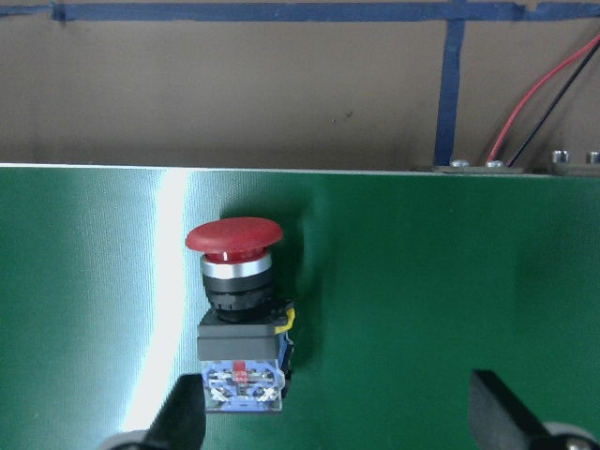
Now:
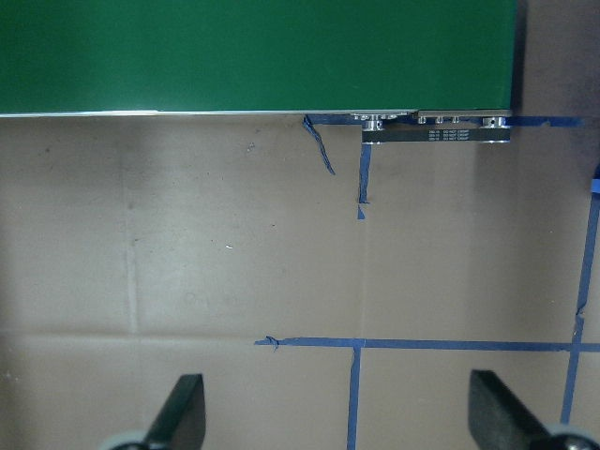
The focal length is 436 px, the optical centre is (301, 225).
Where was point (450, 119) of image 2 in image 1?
out of view
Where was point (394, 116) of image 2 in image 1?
out of view
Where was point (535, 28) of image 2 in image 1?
out of view
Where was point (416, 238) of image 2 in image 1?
out of view
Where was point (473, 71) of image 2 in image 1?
out of view
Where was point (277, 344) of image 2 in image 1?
out of view
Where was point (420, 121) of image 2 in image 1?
out of view
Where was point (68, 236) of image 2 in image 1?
out of view
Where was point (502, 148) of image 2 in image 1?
out of view
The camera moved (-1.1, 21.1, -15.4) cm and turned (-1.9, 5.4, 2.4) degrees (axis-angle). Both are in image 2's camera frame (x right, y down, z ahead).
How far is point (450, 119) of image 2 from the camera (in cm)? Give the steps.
Same point in image 1: out of view, so can't triangulate
Estimated depth ≈ 37.1 cm
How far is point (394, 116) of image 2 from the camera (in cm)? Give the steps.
Same point in image 1: out of view, so can't triangulate
Estimated depth ≈ 36.9 cm
